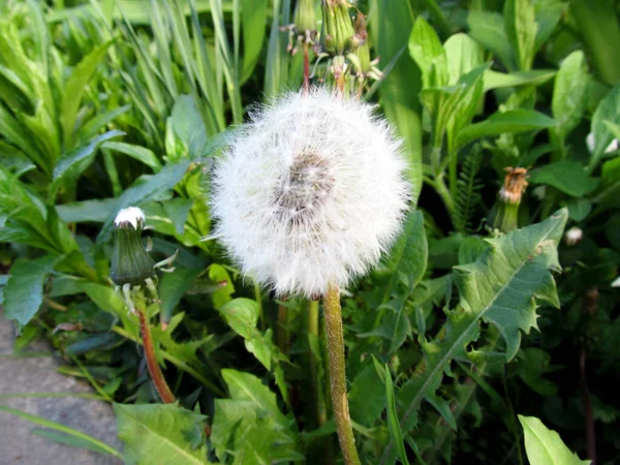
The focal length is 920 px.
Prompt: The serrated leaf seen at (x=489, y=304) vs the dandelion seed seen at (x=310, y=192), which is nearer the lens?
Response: dandelion seed

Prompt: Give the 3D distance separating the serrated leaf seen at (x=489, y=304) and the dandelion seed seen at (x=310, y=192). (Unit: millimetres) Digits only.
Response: 67

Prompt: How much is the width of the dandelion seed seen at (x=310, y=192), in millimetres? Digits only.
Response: 45

